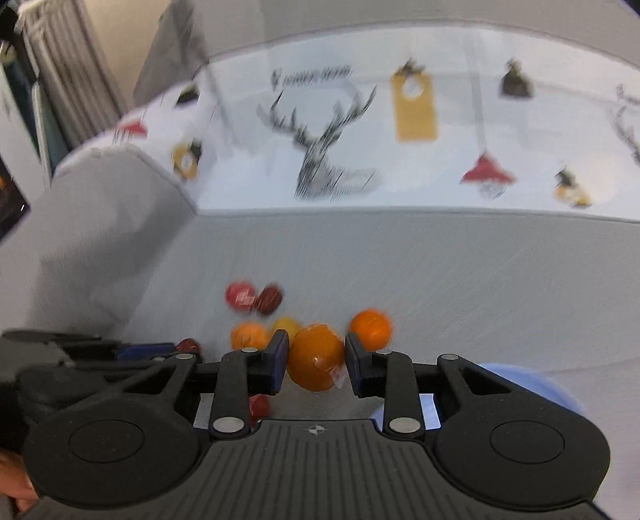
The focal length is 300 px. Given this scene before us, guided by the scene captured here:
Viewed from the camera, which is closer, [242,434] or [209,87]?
[242,434]

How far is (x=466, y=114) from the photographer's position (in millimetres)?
357

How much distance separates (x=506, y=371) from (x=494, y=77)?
0.404m

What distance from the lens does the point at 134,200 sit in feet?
1.051

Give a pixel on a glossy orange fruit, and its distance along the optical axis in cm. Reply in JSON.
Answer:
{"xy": [315, 357], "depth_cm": 13.3}

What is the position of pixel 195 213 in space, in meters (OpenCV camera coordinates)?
(-0.186, -0.085, 0.425)

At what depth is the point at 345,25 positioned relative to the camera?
347mm

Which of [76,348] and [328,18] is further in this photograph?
[328,18]

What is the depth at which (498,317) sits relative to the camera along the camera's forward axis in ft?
0.771

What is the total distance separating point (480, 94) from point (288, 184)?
0.325 m

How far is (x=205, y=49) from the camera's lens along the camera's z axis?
394 mm

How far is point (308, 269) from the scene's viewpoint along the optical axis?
0.323 m

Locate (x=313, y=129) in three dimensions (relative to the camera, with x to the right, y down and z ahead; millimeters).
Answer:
(-8, -220, 439)

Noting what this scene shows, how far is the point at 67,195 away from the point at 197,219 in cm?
20.3

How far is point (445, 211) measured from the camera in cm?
34.0

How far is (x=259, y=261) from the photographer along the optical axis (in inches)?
13.64

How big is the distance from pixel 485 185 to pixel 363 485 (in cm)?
40.5

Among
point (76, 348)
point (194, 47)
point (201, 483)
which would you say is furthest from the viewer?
point (194, 47)
